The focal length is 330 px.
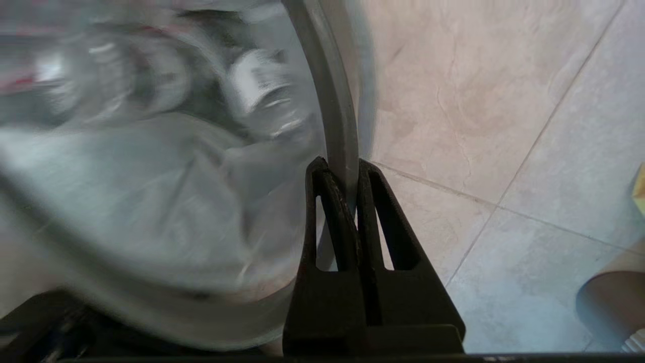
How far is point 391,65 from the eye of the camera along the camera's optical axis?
1.378ft

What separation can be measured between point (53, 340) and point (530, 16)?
0.663 metres

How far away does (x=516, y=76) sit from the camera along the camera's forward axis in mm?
417

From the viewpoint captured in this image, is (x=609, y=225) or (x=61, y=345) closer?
(x=61, y=345)

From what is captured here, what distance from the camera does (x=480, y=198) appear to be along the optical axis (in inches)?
19.24

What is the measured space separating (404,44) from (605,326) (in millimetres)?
524

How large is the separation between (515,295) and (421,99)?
391 millimetres

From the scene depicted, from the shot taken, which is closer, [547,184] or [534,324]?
[547,184]

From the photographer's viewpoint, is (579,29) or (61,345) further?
(579,29)

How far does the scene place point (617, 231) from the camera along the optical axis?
49.6cm

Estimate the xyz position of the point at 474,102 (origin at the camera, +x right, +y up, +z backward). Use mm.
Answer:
(204, 109, -434)

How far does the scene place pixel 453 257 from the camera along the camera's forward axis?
0.533 metres

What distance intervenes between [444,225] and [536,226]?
14.3 cm

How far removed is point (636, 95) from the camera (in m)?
0.417

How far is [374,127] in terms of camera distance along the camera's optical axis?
45.6cm

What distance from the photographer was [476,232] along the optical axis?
20.15 inches

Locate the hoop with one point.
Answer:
[332, 101]

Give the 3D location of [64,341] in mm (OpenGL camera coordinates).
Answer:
(-283, -172, -341)
